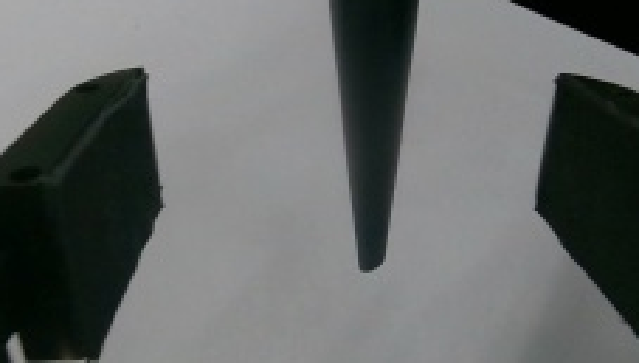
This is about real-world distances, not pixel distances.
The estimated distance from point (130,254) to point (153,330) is 10cm.
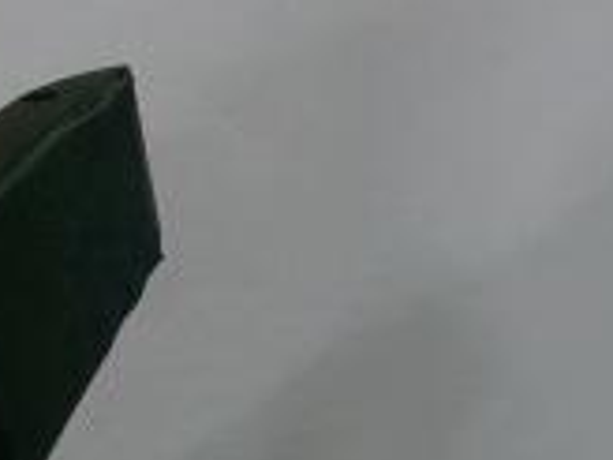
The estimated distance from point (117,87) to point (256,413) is 7cm.
